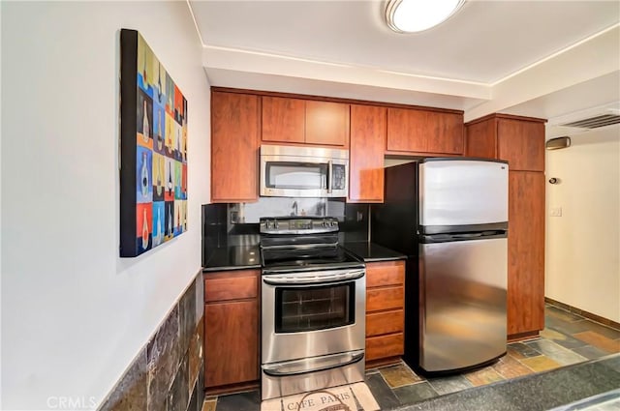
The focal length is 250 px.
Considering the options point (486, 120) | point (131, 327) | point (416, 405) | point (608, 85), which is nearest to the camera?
point (416, 405)

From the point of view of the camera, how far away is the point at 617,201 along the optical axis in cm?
261

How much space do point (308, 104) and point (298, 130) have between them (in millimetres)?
237

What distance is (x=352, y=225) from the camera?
8.58 feet

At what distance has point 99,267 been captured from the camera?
1.97 ft

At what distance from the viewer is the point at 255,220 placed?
2355 millimetres

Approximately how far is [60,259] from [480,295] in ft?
8.24

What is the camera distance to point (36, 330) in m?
0.44

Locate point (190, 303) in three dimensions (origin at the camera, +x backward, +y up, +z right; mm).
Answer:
(-1374, -542, -663)

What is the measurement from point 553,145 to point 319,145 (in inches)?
121

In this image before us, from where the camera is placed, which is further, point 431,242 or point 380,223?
point 380,223

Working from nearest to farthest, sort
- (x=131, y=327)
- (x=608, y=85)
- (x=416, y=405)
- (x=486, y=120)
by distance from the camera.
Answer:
(x=416, y=405) → (x=131, y=327) → (x=608, y=85) → (x=486, y=120)

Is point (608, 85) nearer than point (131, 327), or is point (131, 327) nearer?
point (131, 327)

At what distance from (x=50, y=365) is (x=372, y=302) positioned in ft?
6.25

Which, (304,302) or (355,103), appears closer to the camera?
(304,302)

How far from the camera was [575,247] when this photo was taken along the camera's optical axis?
9.78 feet

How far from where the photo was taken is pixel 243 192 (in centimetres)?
204

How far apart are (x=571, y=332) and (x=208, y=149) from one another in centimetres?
402

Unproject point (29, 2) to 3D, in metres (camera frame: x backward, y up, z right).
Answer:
(-0.43, 0.35, -0.48)

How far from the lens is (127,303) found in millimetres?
722

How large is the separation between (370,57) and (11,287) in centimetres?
207

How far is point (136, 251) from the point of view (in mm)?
701

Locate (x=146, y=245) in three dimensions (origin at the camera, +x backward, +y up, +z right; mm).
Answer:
(-762, -122, -502)
